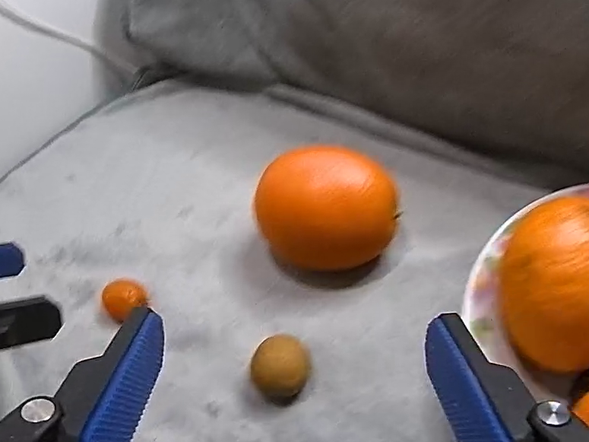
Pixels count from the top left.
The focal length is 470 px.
How much is the width of the little brown round fruit? I need it in m. Roughly is fine.
0.03
